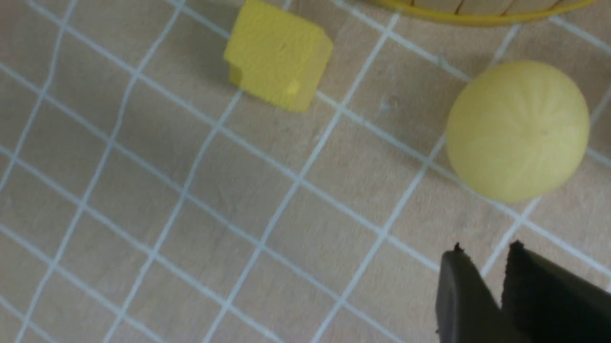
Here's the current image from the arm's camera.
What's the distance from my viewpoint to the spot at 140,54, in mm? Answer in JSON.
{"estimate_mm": 222}
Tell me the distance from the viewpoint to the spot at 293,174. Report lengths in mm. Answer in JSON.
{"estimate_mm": 213}
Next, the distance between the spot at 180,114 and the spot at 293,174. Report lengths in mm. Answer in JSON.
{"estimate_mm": 66}
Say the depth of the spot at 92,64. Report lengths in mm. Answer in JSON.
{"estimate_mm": 228}
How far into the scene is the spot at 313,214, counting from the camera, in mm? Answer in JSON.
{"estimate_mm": 216}
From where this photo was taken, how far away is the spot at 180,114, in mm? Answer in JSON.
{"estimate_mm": 220}
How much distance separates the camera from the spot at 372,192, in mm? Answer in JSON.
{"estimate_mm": 210}
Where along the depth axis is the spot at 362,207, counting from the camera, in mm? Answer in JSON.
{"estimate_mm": 211}
